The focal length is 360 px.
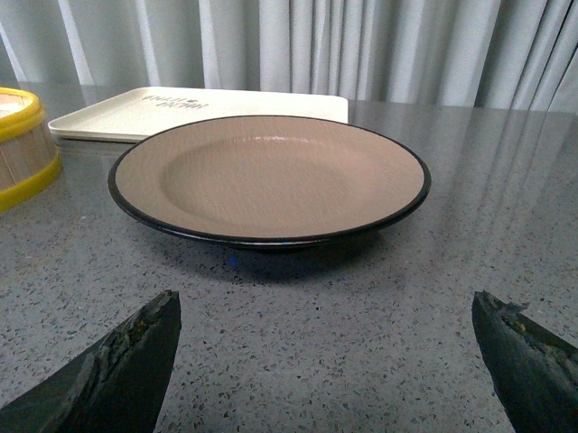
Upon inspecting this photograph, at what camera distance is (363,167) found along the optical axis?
291 mm

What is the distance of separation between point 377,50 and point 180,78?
0.386 metres

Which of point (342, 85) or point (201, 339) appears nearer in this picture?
point (201, 339)

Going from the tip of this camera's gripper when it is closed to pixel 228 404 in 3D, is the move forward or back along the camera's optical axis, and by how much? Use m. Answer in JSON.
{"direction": "forward", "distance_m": 0.051}

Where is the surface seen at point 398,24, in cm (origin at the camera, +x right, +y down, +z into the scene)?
(18.9, -34.0, 61.6)

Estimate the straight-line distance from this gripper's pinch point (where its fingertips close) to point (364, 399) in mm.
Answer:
81

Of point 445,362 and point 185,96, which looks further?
point 185,96

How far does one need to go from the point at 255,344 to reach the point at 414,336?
0.082 meters

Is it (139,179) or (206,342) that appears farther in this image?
(139,179)

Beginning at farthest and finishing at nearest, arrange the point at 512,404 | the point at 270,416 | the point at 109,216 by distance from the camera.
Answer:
the point at 109,216
the point at 270,416
the point at 512,404

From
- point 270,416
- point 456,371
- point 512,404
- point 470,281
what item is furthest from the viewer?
point 470,281

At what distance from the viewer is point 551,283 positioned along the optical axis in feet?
0.738

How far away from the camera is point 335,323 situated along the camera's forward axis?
19.2cm

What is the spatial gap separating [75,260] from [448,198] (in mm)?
303

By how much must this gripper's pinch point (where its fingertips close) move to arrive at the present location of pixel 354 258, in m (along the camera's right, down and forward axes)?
(0.036, 0.003, 0.142)

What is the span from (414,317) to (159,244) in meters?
0.172

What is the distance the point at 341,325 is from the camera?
0.625 feet

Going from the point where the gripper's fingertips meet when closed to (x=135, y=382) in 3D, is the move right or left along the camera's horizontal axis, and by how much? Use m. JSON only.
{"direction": "left", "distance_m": 0.041}

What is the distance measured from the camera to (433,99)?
68.2 centimetres

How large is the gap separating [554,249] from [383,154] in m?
0.141

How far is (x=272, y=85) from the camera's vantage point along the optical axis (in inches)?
26.68

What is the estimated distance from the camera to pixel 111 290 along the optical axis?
21.1cm

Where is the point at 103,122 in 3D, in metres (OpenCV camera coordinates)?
(-0.268, -0.143, 0.515)

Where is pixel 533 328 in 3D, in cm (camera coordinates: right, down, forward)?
(5.6, 2.5, 8.1)

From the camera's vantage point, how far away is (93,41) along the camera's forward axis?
0.702 meters

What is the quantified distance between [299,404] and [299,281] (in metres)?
0.079

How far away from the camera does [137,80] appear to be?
2.474ft
